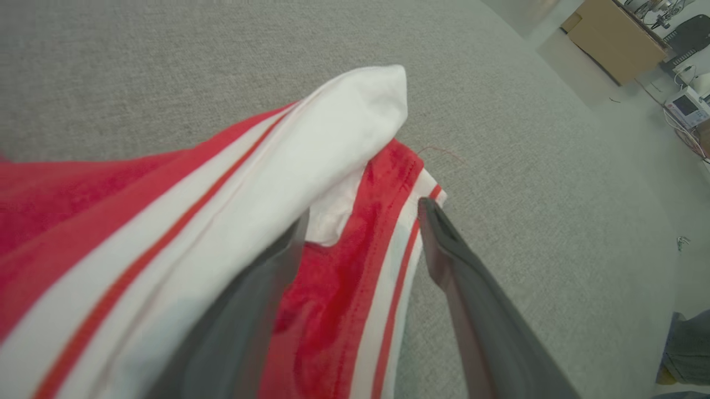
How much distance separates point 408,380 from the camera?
0.106 m

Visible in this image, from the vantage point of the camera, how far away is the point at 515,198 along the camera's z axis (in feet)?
0.602

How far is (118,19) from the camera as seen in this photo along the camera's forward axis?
0.138m

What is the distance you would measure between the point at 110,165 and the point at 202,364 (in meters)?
0.090

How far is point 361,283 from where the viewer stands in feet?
0.363

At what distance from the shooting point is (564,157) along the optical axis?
24.1 centimetres

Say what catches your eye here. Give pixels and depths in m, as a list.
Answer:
- box [613,39]: 1.581 m
- striped hem [388,266]: 0.118 m

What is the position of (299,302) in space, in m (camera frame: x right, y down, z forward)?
(-0.021, 0.043, 0.103)

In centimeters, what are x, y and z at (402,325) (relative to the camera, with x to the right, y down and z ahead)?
(2.0, 5.7, 11.3)

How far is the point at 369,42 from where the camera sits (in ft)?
0.682

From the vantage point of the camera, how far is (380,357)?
0.342 ft

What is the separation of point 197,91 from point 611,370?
0.289 m

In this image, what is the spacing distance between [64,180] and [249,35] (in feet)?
0.404

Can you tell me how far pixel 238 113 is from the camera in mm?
132

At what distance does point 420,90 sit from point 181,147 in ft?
0.523

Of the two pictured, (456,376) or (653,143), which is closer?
(456,376)

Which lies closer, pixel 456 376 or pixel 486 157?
pixel 456 376

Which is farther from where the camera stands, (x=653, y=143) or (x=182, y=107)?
(x=653, y=143)
